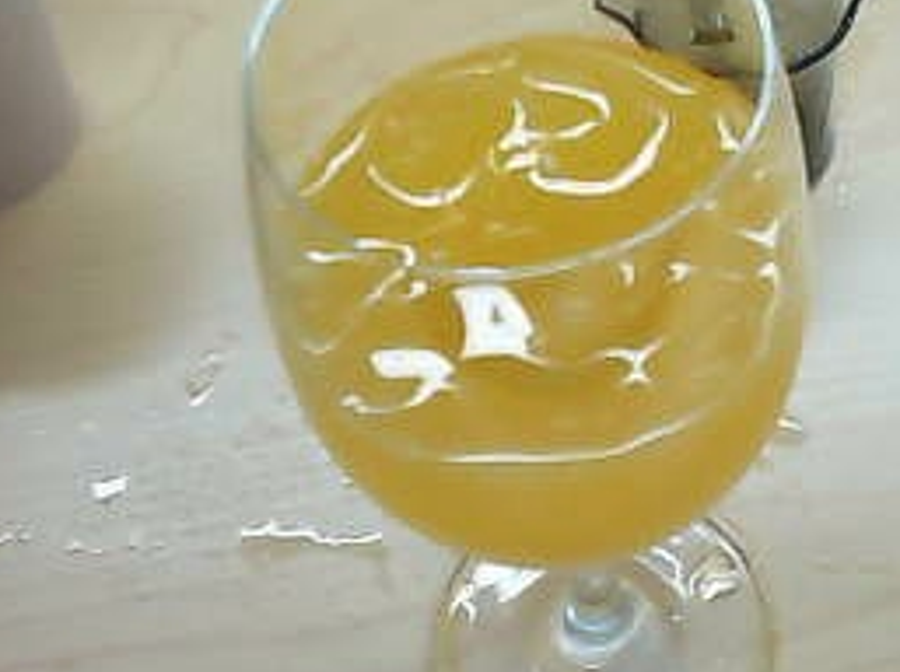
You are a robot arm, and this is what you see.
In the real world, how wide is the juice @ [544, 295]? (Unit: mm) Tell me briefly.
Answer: 73 millimetres
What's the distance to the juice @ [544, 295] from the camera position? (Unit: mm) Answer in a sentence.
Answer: The camera is 202 millimetres from the juice @ [544, 295].
